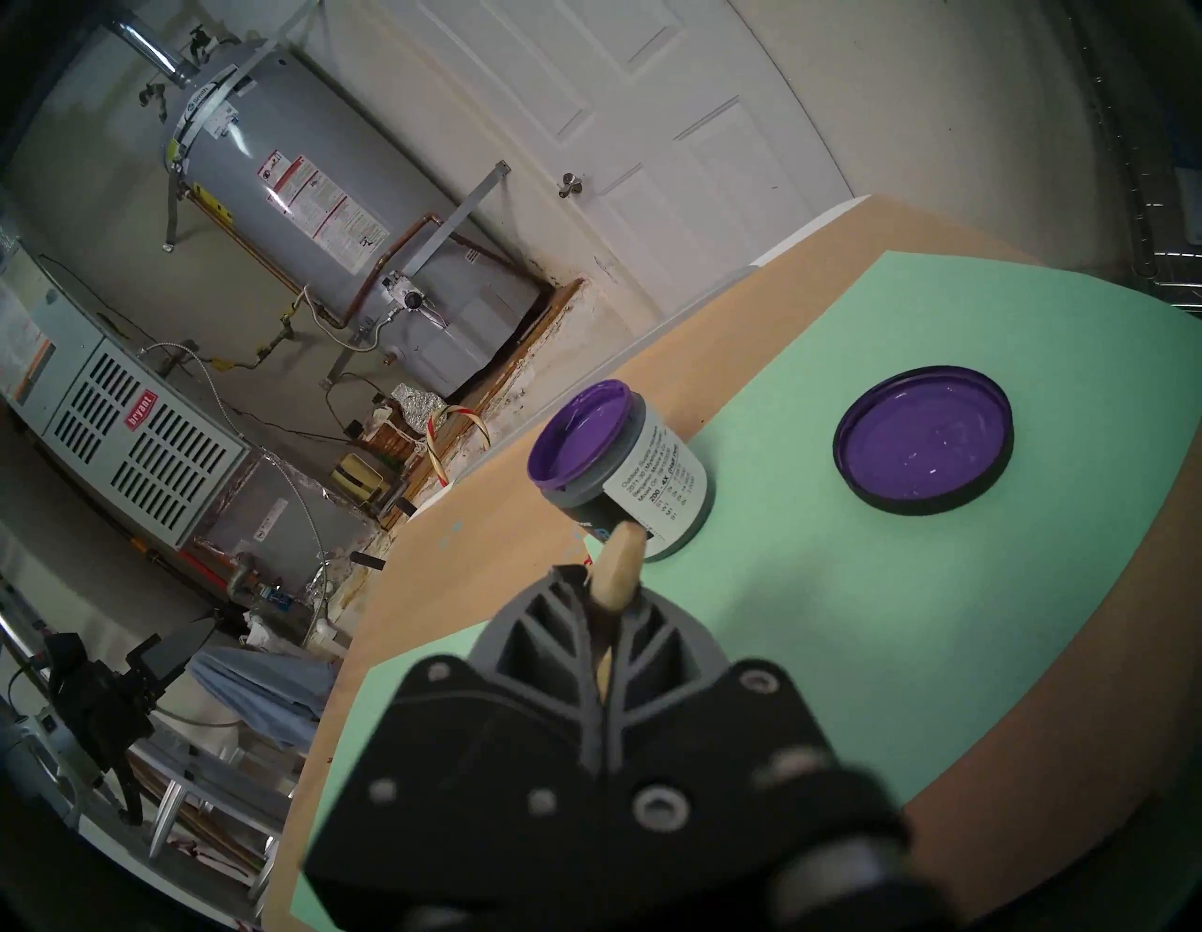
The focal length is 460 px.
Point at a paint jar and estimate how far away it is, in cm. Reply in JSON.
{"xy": [607, 461], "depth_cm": 20.8}
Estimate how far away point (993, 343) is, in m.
0.183
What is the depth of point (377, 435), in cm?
161.4
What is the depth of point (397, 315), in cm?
152.2
